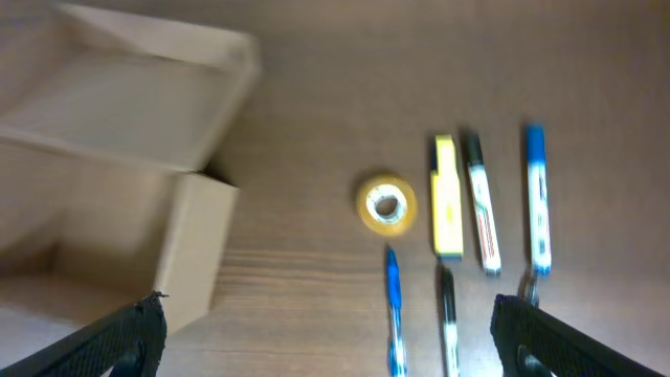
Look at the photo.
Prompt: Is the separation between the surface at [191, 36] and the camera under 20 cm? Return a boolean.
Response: False

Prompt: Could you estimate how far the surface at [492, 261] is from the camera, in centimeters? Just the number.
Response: 31.5

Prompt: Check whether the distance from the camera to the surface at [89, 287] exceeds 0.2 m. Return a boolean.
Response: True

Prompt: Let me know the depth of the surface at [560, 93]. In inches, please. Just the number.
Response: 13.4

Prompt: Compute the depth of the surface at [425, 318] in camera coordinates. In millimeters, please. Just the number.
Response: 329

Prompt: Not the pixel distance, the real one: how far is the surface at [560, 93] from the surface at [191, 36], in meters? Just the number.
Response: 0.368

